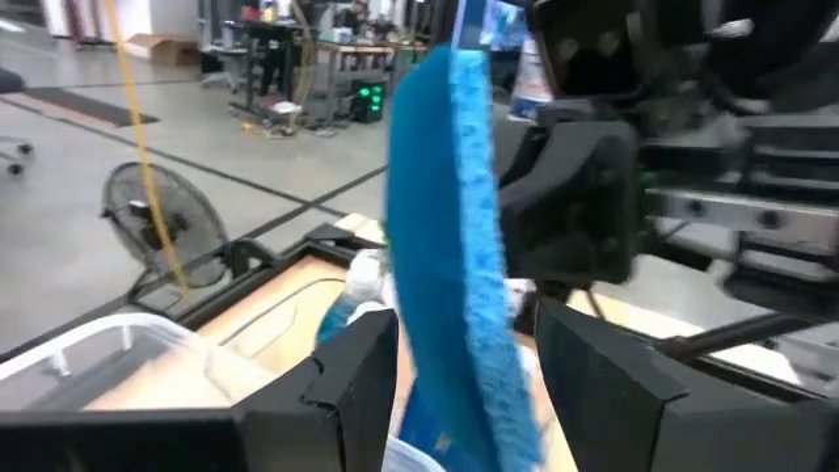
[INFO] Gripper-view vertical move to the light-blue sponge: up
